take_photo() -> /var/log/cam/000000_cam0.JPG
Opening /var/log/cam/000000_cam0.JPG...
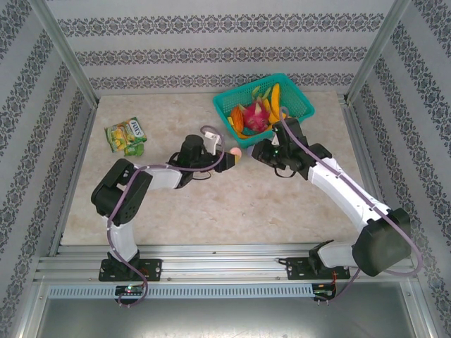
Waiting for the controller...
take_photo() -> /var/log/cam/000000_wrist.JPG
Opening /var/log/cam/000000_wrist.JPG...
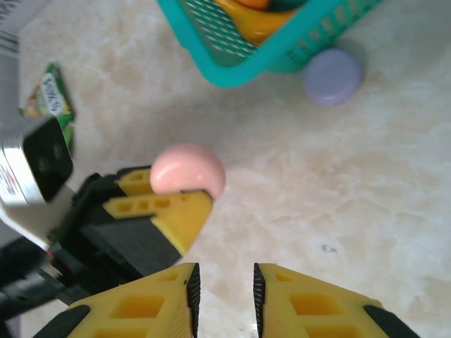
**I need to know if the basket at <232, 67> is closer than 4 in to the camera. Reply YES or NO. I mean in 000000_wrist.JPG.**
NO

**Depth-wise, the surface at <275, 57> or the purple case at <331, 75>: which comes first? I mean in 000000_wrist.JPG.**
The surface at <275, 57>

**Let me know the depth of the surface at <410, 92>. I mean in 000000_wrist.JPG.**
8.6 in

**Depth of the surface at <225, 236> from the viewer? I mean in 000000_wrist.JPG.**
12.2 in

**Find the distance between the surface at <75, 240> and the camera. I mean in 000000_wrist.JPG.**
6.3 in

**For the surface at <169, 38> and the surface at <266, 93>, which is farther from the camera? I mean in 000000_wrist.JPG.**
The surface at <169, 38>

